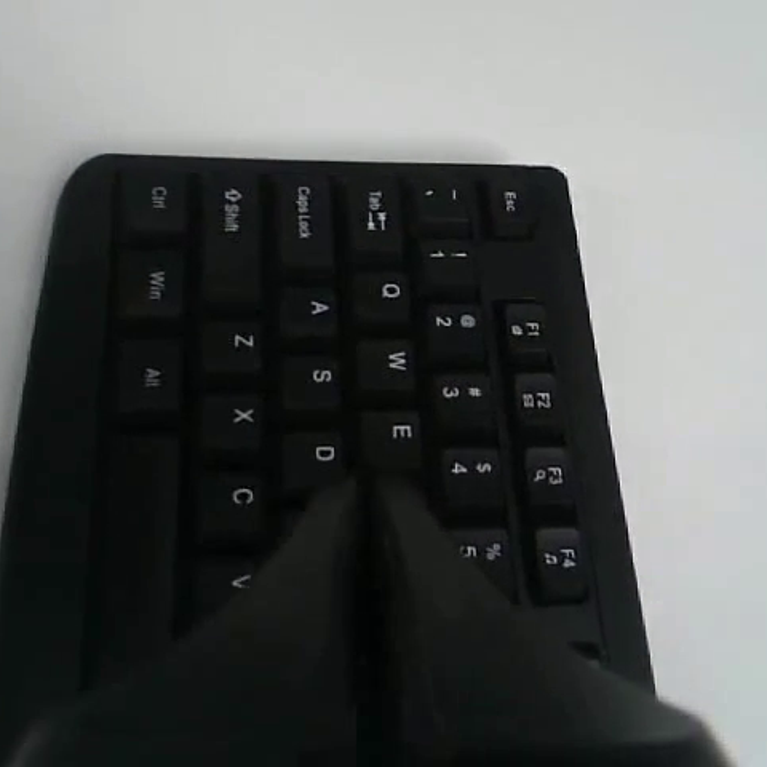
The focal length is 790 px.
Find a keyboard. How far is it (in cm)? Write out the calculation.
Pixel: (262, 331)
Edge pixels: (13, 465), (601, 393)
Size in pixels = √((601 - 13)² + (465 - 393)²) = 592 px
Physical size ≈ 14.4 cm
Distance from the camera = focal length × physical size / size in pixels = 790 × 14.4 / 592 = 19.2 cm
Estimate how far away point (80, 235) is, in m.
0.202
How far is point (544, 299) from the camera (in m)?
0.211
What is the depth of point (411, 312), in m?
0.204
